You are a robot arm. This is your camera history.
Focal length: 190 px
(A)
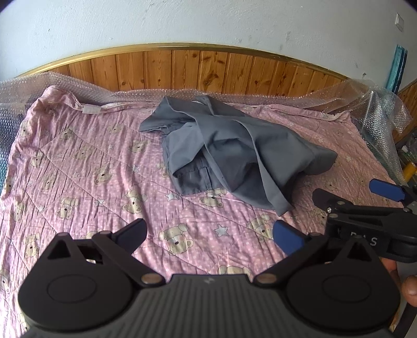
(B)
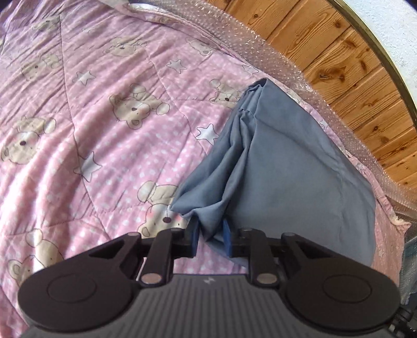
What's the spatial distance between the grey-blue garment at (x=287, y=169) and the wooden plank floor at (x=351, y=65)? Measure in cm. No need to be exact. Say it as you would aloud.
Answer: Twenty-six centimetres.
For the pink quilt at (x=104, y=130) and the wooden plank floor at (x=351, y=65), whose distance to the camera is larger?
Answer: The wooden plank floor.
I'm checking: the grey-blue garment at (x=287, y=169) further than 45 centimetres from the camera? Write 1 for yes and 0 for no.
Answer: 0
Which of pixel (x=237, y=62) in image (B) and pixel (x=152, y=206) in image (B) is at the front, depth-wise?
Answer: Pixel (x=152, y=206) in image (B).
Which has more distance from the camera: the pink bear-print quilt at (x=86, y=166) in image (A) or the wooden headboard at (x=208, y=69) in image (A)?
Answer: The wooden headboard.
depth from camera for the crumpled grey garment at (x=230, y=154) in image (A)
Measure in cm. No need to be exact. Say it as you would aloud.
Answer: Thirty-three centimetres.
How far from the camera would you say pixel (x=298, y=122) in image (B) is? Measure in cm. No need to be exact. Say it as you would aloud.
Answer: Twenty-four centimetres.
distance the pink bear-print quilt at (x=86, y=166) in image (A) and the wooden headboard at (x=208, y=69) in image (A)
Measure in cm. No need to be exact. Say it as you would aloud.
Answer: Forty-eight centimetres.
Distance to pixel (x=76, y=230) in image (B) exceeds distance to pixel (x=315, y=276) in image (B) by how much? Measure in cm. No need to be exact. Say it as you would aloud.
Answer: Seven centimetres.
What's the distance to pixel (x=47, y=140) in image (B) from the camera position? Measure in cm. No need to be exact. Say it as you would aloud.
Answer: Thirteen centimetres.
